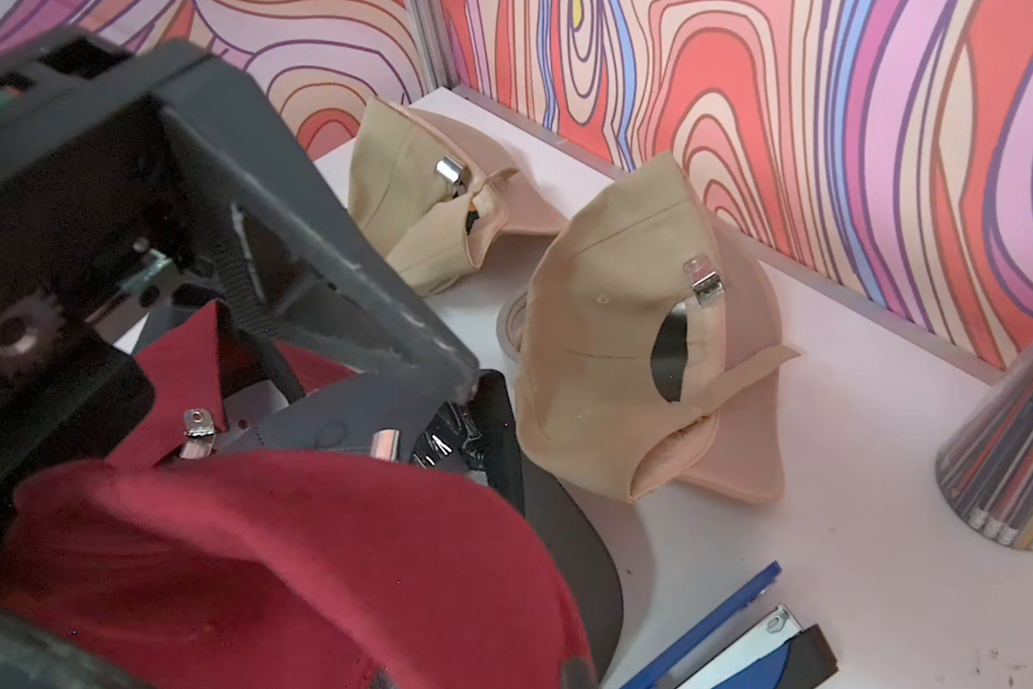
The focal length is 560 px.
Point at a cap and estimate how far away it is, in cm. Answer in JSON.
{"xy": [619, 431], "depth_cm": 33.1}
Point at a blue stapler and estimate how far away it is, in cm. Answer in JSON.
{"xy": [779, 659], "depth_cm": 31.8}
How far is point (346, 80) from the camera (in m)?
0.731
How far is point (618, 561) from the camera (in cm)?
38.7
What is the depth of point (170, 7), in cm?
57.8
